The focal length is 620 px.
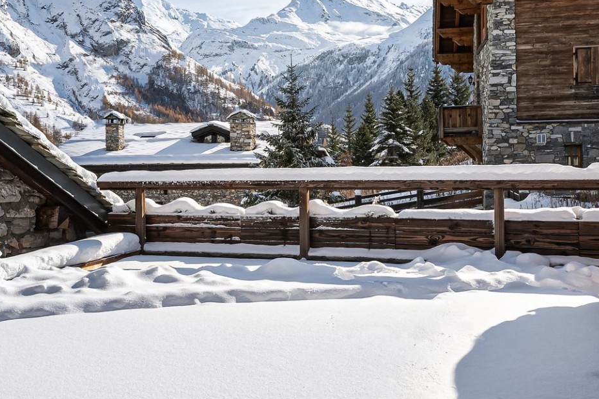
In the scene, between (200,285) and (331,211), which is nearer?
(200,285)

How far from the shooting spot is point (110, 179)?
7.35 meters

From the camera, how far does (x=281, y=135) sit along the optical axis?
2389cm

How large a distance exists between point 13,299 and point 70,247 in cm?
163

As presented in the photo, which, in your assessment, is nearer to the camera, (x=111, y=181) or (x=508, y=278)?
(x=508, y=278)

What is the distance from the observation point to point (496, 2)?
15701 millimetres

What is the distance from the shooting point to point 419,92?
45615mm

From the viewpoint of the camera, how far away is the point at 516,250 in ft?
22.1

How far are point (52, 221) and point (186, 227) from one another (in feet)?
5.22

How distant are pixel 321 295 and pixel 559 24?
1296 centimetres

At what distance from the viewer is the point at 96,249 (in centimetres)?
660

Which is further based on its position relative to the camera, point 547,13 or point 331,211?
point 547,13

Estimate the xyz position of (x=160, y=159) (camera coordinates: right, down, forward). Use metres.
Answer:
(-5.63, -1.63, 24.25)

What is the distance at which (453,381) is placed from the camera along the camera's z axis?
10.8ft

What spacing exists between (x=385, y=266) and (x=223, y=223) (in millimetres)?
2054

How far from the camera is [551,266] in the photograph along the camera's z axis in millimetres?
6376

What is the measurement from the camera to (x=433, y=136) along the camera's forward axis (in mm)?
34039

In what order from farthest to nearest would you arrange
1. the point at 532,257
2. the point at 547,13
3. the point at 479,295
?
the point at 547,13 → the point at 532,257 → the point at 479,295

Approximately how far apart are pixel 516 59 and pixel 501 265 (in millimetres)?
10984

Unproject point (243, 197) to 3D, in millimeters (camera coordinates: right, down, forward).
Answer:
(-2243, -115, 23978)

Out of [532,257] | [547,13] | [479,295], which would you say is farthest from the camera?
[547,13]

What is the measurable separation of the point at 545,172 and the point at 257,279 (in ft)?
10.1

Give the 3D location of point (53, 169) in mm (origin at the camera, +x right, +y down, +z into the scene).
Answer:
(-2723, -330, 6539)
